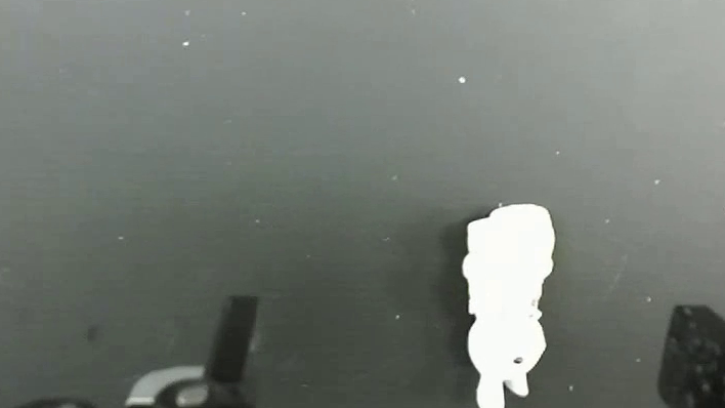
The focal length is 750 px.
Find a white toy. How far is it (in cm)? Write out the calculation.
Position in the image: (510, 237)
Endpoints: (468, 309), (540, 315)
Span in the image = √((540 - 468)² + (315 - 309)²) = 72 px
Actual span ≈ 3.2 cm
Depth = focal length × actual span / span in the image = 750 × 3.2 / 72 = 33.3 cm
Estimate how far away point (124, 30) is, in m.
0.32
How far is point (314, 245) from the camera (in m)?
0.35
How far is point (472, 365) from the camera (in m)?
0.37
